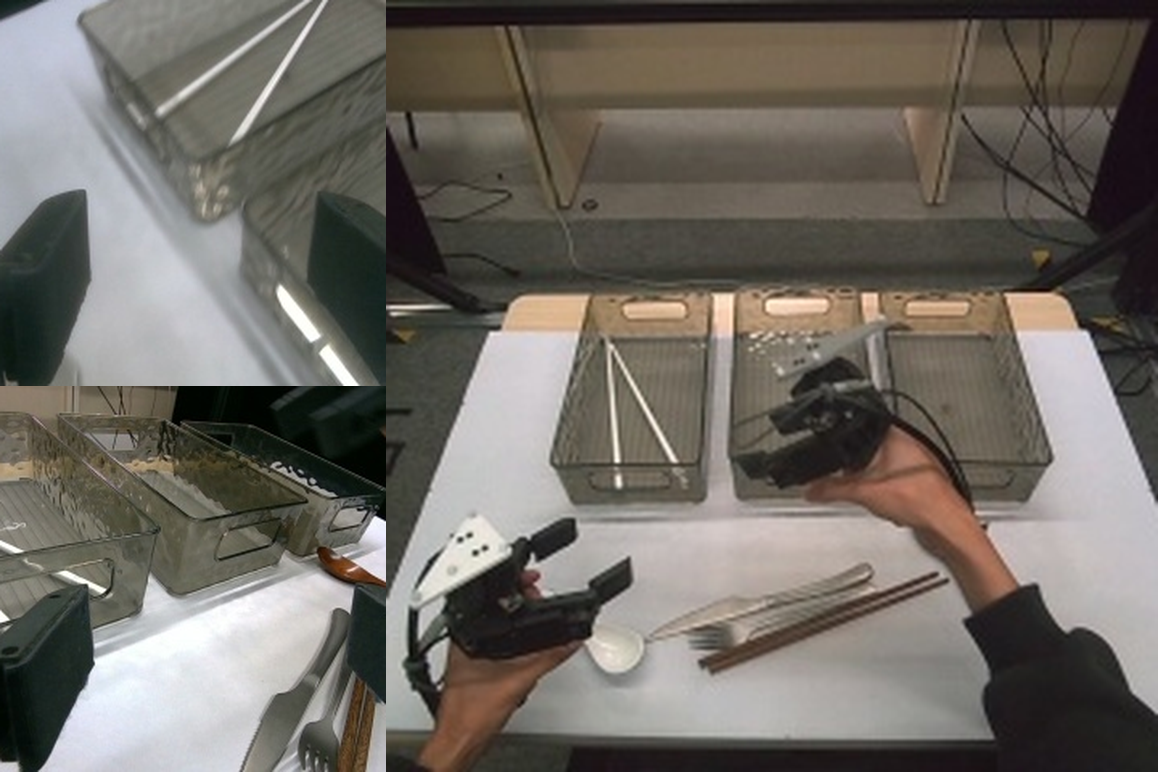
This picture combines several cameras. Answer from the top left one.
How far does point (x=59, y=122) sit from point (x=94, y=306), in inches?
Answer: 6.2 in
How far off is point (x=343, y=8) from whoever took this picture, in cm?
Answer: 37.0 cm
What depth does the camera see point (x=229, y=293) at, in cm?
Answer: 25.0 cm
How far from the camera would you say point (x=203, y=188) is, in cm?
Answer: 23.0 cm
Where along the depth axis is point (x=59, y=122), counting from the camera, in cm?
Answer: 32.7 cm
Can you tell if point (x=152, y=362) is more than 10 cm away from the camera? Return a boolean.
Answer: True
